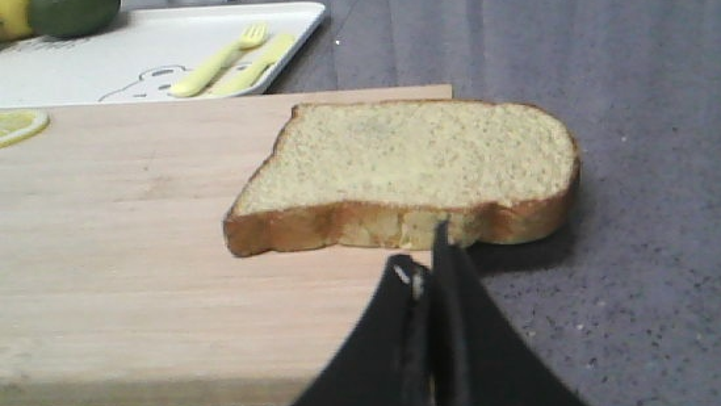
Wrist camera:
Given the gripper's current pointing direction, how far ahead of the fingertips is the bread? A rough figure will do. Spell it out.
Fifteen centimetres.
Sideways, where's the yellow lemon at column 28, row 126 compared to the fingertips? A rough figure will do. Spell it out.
Left: twenty-four centimetres.
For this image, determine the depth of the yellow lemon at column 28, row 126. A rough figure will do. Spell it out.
Thirty-nine centimetres.
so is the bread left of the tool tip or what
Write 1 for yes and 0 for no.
1
